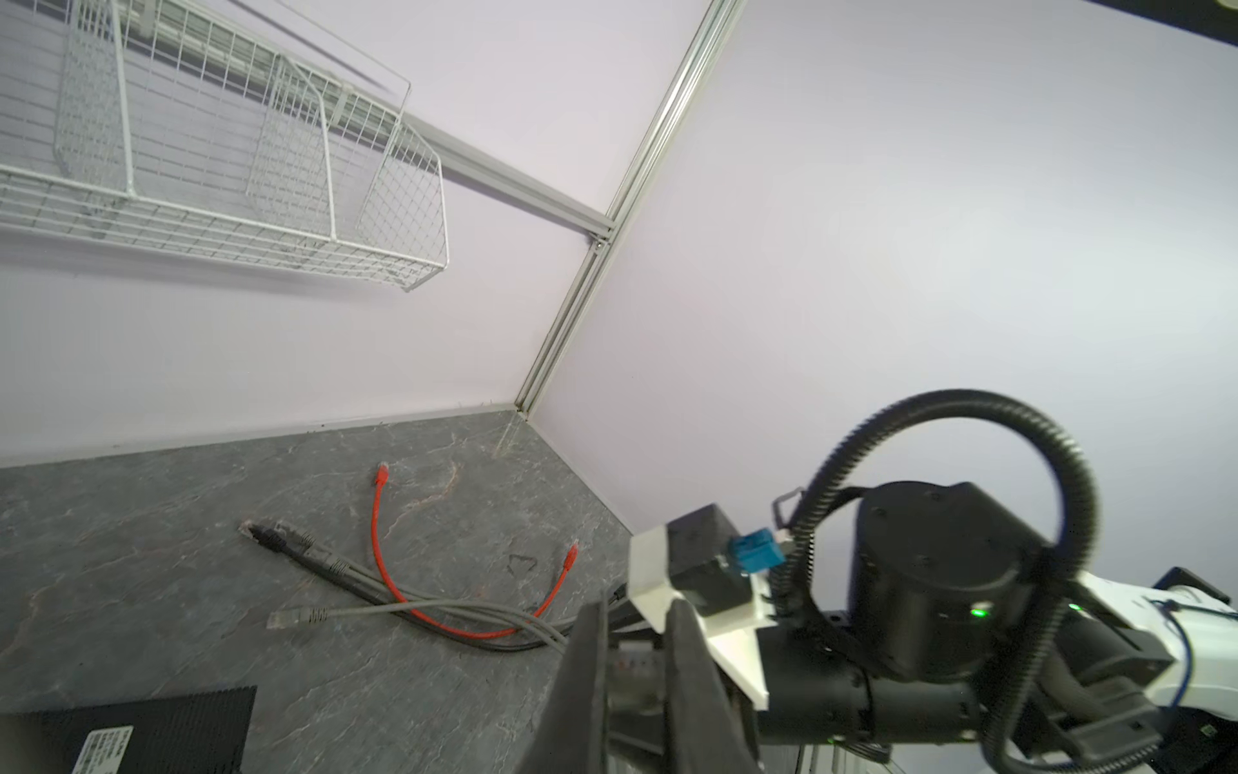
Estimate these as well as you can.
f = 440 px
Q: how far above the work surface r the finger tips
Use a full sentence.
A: The tool tip's height over the work surface is 0.373 meters.
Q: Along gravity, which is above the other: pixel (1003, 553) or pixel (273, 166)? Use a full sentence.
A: The one that's higher is pixel (1003, 553).
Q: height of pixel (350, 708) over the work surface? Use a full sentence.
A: Measured up from the work surface, pixel (350, 708) is at 0.000 meters.
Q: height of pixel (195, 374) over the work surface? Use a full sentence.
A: Relative to the work surface, the height of pixel (195, 374) is 0.067 meters.
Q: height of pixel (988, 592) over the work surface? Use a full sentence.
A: Measured up from the work surface, pixel (988, 592) is at 0.401 meters.
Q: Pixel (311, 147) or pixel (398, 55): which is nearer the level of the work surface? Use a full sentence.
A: The one that's lower is pixel (311, 147).
